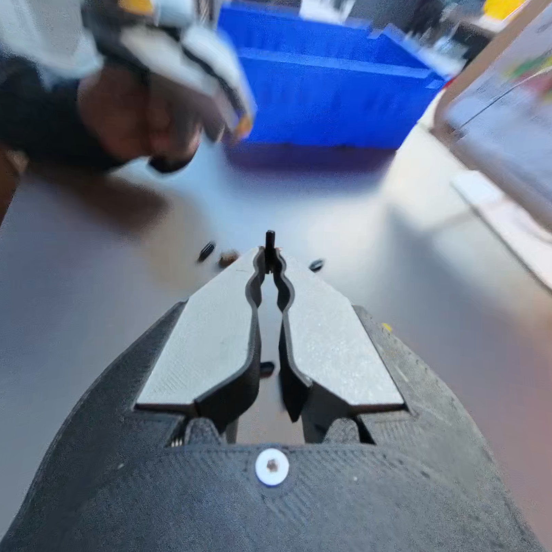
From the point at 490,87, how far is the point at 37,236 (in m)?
0.488

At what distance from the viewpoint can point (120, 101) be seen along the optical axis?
0.228 m

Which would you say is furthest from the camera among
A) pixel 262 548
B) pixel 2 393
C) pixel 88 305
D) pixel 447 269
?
pixel 447 269

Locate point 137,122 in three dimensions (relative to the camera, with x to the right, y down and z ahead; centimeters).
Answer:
(-11.9, -13.2, 23.6)

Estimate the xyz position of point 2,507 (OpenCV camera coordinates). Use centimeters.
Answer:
(-13.9, 11.8, 13.7)

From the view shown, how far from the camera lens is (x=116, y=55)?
17.2cm

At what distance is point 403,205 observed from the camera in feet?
1.164

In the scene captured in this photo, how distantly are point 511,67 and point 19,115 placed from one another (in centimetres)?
51.3

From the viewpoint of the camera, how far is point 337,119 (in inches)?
15.02

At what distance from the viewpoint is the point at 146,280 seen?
0.229 meters

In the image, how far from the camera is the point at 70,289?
0.214 meters

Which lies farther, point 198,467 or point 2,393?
point 2,393

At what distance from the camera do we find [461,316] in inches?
10.24

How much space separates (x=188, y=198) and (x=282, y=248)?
0.119m

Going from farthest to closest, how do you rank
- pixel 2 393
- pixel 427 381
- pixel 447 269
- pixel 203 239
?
pixel 447 269, pixel 203 239, pixel 2 393, pixel 427 381

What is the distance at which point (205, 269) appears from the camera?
0.246 meters

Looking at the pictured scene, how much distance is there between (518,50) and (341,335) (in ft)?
1.362

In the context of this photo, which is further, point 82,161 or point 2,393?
point 82,161

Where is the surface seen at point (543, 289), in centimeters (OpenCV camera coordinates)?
(28.6, 1.5, 30.0)

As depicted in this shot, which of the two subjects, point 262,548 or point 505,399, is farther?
point 505,399

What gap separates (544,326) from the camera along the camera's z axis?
26.9 centimetres

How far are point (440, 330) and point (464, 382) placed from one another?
4.5 cm

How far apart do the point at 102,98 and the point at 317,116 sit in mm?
255
